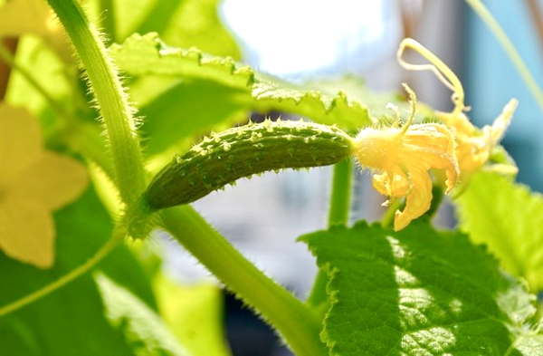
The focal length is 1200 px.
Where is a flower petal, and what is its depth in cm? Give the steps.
Location: (52, 180)
Opposite edges: (11, 189), (86, 174)
Size in pixels = √((86 − 11)² + (189 − 174)²) = 76 px
Actual size ≈ 2.0 cm
Distance from the camera = focal length × actual size / size in pixels = 1200 × 2.0 / 76 = 31.6 cm
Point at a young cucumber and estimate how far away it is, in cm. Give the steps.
Location: (246, 158)
Opposite edges: (147, 189), (346, 133)
Size in pixels = √((346 − 147)² + (189 − 133)²) = 207 px
Actual size ≈ 3.9 cm
Distance from the camera = focal length × actual size / size in pixels = 1200 × 3.9 / 207 = 22.6 cm
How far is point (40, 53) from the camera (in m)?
0.37
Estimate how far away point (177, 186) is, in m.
0.23
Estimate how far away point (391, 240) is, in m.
0.26
